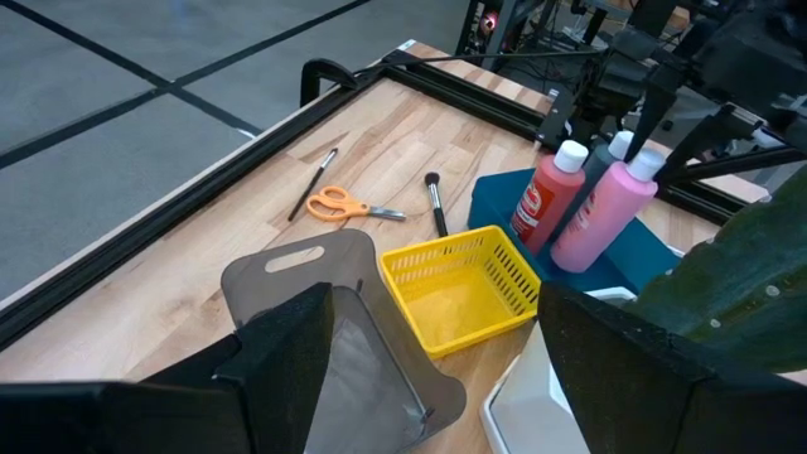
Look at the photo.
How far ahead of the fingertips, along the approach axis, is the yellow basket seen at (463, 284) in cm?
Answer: Roughly 32.9 centimetres
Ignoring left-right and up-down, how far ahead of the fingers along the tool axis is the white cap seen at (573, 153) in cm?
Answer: Roughly 31.1 centimetres
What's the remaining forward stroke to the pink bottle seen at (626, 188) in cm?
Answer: Roughly 28.8 centimetres
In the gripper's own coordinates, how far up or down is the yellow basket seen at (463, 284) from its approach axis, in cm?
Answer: Down: 16.5 centimetres
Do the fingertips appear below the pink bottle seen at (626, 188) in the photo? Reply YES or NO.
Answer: YES
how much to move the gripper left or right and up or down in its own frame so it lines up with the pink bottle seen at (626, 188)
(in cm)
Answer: Right: 20.2 centimetres, down: 4.0 centimetres
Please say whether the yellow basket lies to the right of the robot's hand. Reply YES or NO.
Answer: YES
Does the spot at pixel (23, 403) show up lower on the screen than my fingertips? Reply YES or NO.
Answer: YES
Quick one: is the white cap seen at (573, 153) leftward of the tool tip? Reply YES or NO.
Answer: NO
